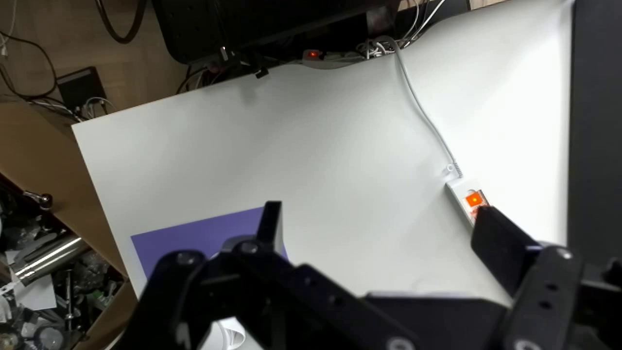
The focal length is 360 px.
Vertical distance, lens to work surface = 0.631m.
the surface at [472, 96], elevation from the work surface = 0.000m.
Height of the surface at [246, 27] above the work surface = 0.105m.
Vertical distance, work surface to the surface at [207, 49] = 0.108m.
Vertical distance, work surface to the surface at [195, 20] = 0.110m.
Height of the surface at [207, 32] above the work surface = 0.109m.
